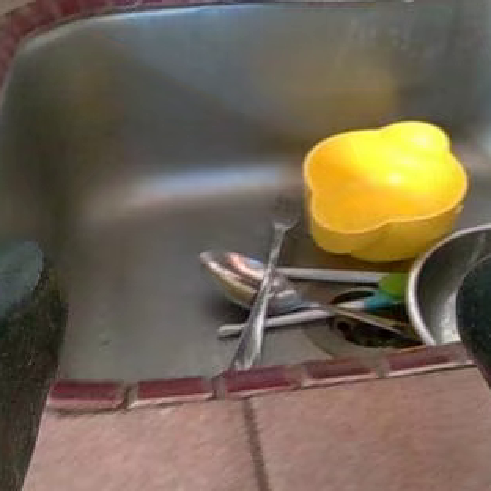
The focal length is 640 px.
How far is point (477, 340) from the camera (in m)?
0.098
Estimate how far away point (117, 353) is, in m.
0.363
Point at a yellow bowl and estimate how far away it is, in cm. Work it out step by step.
Pixel: (383, 189)
Endpoints: (303, 197), (467, 188)
Apparent size = sqrt((467 - 303)^2 + (197 - 188)^2) = 164 px
Actual size ≈ 10.5 cm
Distance from the camera = focal length * actual size / apparent size = 640 * 10.5 / 164 = 41.0 cm
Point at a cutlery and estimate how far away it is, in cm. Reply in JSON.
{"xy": [265, 288], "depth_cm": 39.1}
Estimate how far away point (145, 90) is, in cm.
42.8
